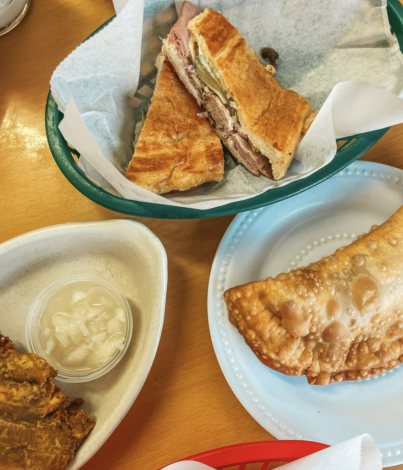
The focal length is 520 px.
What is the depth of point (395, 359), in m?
0.334
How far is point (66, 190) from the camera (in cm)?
38.6
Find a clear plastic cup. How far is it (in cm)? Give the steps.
Pixel: (35, 327)
Edge pixels: (28, 314), (127, 346)
Apparent size = sqrt((127 - 28)^2 + (346 - 314)^2) = 104 px
Real size: about 6.9 cm
Depth = focal length * real size / apparent size = 520 * 6.9 / 104 = 34.5 cm
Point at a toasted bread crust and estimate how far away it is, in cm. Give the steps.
Pixel: (252, 89)
Edge pixels: (203, 12), (293, 156)
Apparent size = sqrt((293 - 203)^2 + (156 - 12)^2) = 170 px
Real size: about 11.3 cm
Depth = focal length * real size / apparent size = 520 * 11.3 / 170 = 34.6 cm
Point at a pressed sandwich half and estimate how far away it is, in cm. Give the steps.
Pixel: (174, 140)
Edge pixels: (161, 54), (178, 190)
Apparent size = sqrt((178 - 161)^2 + (190 - 54)^2) = 137 px
Real size: about 9.3 cm
Depth = focal length * real size / apparent size = 520 * 9.3 / 137 = 35.3 cm
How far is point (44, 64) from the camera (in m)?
0.411
